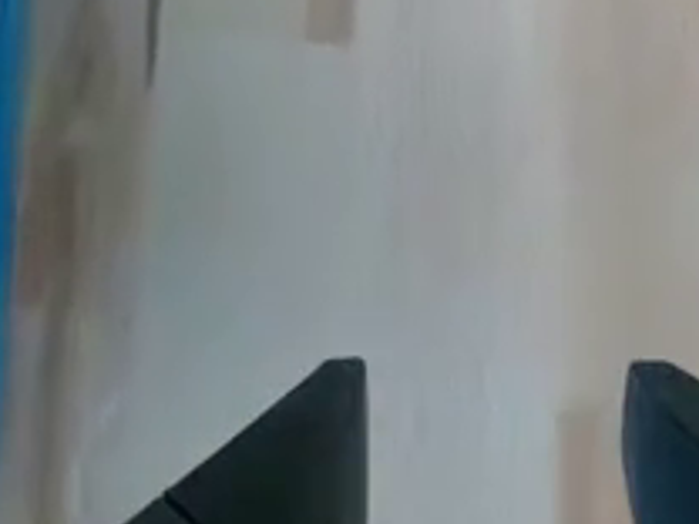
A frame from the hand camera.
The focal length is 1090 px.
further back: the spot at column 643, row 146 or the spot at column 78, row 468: the spot at column 643, row 146
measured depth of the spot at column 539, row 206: 24.3 cm
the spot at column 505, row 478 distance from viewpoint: 22.4 cm
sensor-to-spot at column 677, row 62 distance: 25.9 cm
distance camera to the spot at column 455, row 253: 23.6 cm
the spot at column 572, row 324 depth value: 23.6 cm
